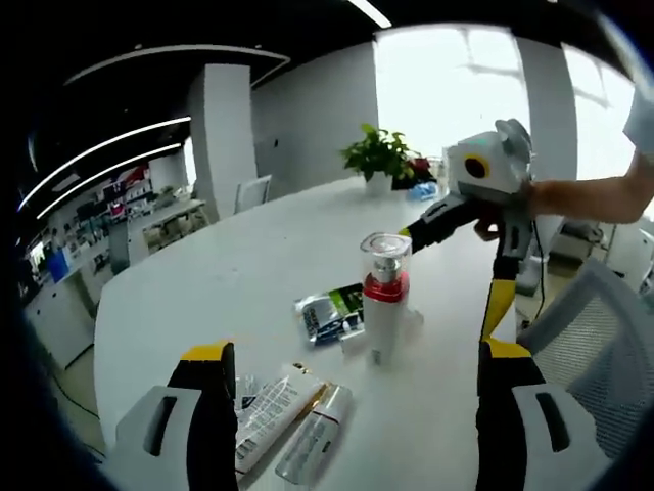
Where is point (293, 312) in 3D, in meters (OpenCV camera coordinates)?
(-0.091, 0.103, 0.346)

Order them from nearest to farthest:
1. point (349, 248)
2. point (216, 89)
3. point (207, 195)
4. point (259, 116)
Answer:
point (349, 248) → point (216, 89) → point (207, 195) → point (259, 116)

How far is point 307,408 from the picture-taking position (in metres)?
0.189

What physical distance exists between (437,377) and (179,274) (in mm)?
663

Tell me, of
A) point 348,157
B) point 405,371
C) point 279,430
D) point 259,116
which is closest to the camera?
point 279,430

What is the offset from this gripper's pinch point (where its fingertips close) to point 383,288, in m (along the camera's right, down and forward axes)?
(0.033, -0.019, 0.054)

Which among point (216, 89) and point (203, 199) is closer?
point (216, 89)

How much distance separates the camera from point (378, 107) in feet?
6.649

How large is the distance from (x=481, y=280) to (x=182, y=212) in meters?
2.429

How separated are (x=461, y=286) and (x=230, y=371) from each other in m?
0.388

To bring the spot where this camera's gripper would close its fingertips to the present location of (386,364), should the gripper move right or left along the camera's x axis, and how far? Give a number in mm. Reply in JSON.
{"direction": "right", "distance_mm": 47}

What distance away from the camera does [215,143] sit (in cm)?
196.7

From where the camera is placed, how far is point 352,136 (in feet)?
7.616

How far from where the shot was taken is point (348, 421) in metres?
0.176

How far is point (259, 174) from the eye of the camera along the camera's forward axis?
3234 millimetres

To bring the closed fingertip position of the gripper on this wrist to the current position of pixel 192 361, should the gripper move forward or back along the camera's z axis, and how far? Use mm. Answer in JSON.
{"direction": "back", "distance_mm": 55}

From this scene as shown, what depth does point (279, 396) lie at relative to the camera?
0.189 meters

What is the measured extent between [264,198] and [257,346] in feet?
4.318

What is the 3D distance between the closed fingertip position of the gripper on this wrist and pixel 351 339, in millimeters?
154

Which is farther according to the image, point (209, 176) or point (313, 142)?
point (313, 142)

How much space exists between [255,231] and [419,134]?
2.070m

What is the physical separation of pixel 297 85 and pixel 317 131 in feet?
2.669

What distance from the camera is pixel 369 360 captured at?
0.821ft

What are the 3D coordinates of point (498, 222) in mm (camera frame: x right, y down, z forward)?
(151, -29, 178)

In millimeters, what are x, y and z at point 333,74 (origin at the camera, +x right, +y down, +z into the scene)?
(-177, -2195, 2012)

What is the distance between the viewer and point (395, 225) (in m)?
0.665
